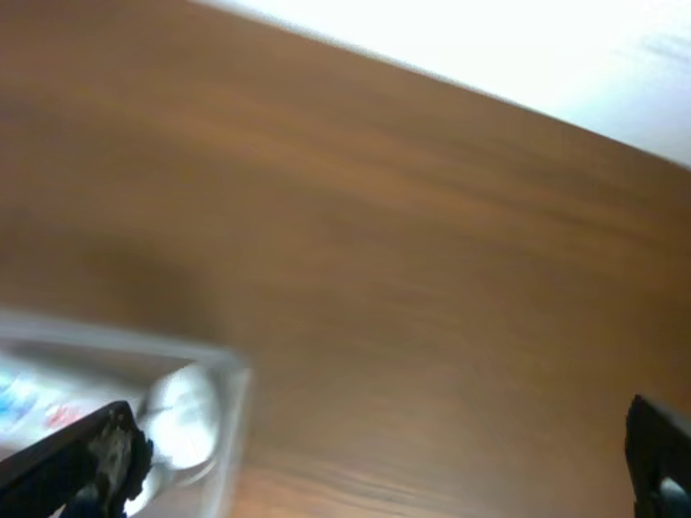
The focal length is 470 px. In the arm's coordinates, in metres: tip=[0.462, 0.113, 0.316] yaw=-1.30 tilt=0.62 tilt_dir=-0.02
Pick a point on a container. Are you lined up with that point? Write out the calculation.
Container: pixel (75, 367)
Going straight down, the gripper lands at: (291, 355)
Error right in the picture: about -0.174 m
Error up in the picture: about -0.011 m
Picture right, in the arm's axes = (cos(yaw), sin(yaw)) = (cos(-1.30), sin(-1.30)) = (0.267, -0.964)
Picture up, in the arm's axes = (-sin(yaw), cos(yaw)) = (0.964, 0.267)
Move = error right * picture right + error up * picture up = -0.174 * (0.267, -0.964) + (-0.011) * (0.964, 0.267) = (-0.057, 0.165) m
Target = tip + move = (0.462, 0.113) + (-0.057, 0.165) = (0.405, 0.278) m
Length of the move = sqrt((-0.057)^2 + 0.165^2) = 0.175 m
Lined up (within 0.02 m)? 0.175 >= 0.02, so no
